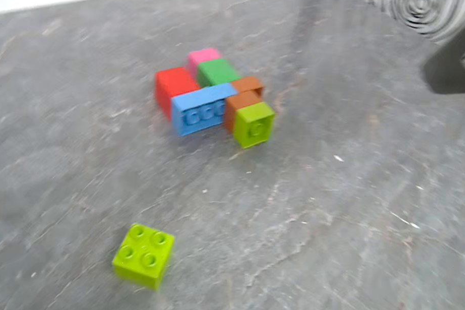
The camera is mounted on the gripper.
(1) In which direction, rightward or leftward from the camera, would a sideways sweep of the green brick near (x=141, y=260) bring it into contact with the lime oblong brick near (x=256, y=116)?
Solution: Rightward
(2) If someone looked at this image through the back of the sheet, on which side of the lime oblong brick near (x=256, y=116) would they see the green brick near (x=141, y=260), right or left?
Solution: Right
